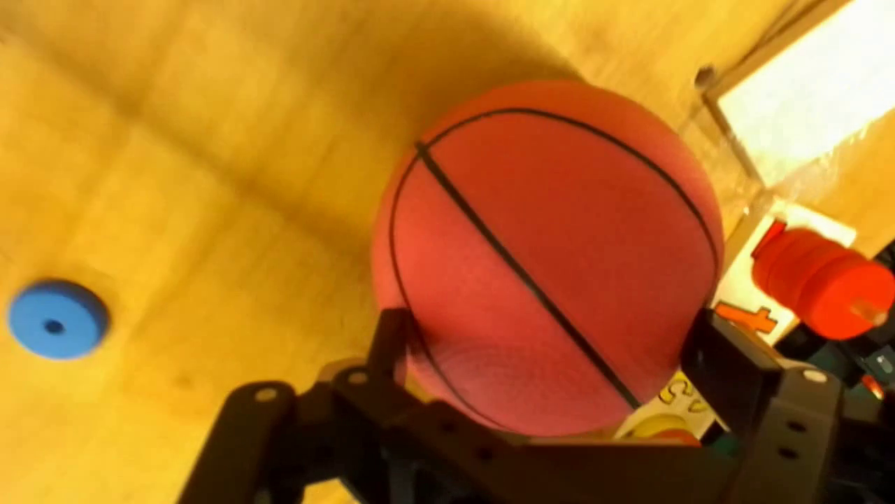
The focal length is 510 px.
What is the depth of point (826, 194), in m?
0.256
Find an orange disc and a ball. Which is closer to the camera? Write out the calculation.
Orange disc: at (853, 281), depth ≈ 21.5 cm
Ball: at (548, 242), depth ≈ 13.8 cm
Compare the depths: 13.8 < 21.5
Closer: ball
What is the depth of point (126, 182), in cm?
21.1
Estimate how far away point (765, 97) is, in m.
0.212
